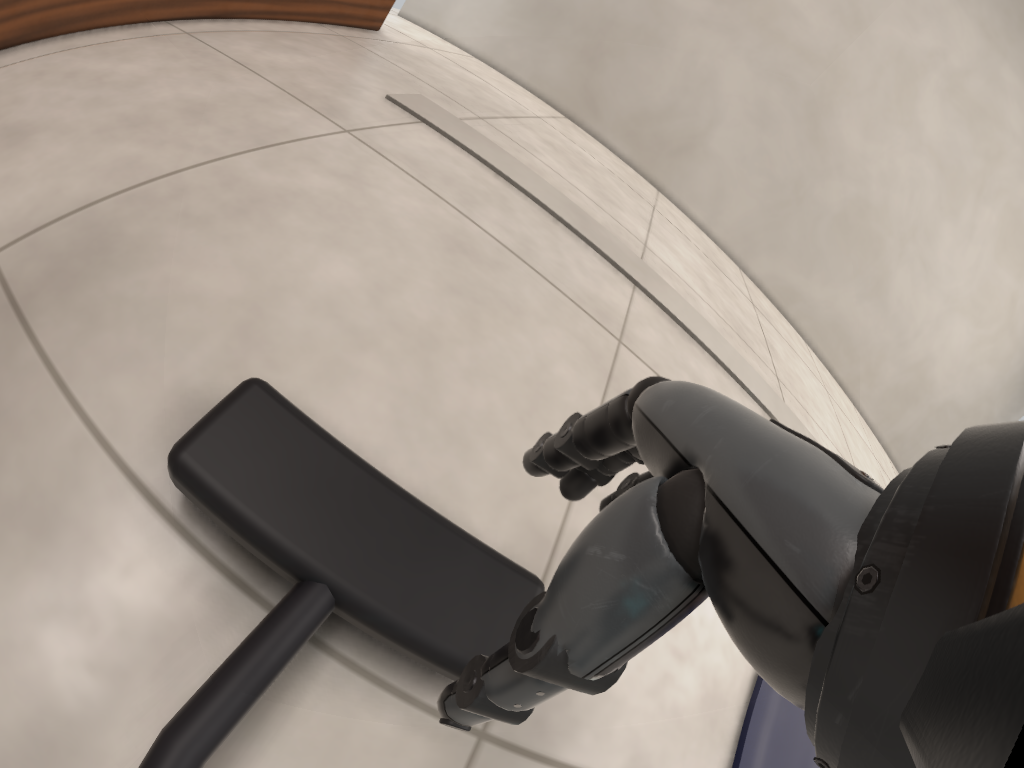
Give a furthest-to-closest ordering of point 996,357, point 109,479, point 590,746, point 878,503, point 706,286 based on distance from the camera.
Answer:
point 996,357
point 706,286
point 590,746
point 109,479
point 878,503

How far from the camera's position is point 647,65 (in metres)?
1.41

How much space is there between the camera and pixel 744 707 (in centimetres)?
31.7

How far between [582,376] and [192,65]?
0.77 meters

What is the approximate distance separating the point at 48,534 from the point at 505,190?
741 millimetres

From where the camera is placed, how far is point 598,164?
1308 millimetres

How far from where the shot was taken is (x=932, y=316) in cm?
143.5

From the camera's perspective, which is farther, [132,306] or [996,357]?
[996,357]

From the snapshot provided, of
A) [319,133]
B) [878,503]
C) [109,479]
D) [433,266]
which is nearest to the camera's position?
[878,503]

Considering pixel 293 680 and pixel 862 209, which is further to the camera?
pixel 862 209

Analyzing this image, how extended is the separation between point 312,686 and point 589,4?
209.6 centimetres

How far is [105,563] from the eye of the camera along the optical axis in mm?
148

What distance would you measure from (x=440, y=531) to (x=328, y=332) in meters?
0.19

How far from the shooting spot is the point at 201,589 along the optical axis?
17.6cm

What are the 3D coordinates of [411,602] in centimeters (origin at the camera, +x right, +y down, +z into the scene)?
(-4.9, 10.8, 19.6)

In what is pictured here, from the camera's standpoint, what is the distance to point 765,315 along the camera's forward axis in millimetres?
1452

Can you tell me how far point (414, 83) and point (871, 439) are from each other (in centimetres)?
241.5

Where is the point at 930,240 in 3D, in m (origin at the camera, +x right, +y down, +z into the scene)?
(1.878, -0.644, 1.278)

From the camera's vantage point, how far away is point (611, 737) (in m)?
0.24

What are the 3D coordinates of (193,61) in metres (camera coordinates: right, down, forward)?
(-0.518, -0.524, 0.449)

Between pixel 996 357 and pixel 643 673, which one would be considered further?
pixel 996 357

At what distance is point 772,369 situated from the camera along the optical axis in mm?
1042

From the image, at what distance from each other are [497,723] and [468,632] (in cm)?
8.4
